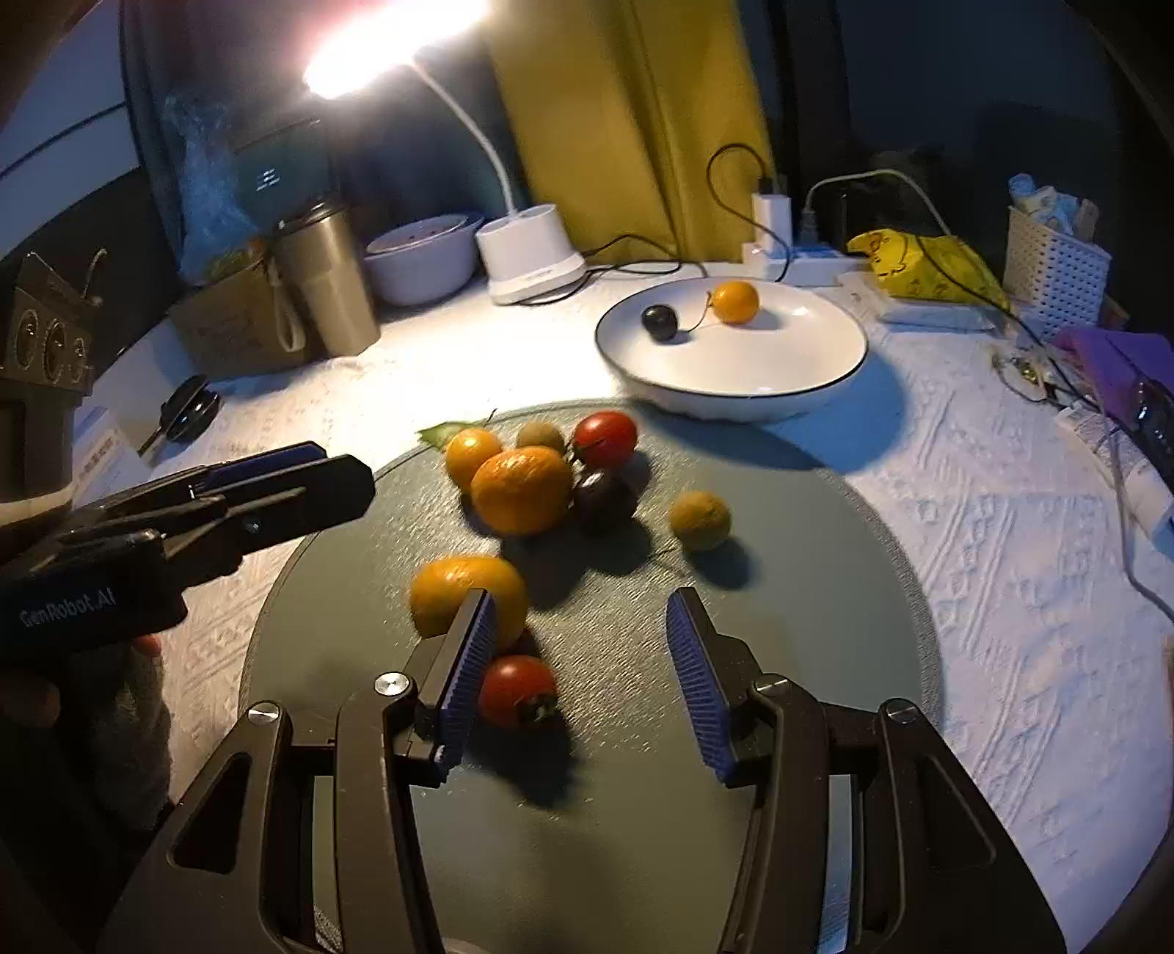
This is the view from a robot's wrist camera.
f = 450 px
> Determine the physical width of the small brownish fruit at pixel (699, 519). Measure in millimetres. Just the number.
25
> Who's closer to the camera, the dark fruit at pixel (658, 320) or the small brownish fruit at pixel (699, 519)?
small brownish fruit
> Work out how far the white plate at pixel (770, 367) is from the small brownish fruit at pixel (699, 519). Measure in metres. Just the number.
0.149
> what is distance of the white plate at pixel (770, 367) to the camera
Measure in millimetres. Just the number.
264
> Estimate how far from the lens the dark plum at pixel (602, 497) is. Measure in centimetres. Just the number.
18.5
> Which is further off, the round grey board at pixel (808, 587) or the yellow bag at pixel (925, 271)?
yellow bag
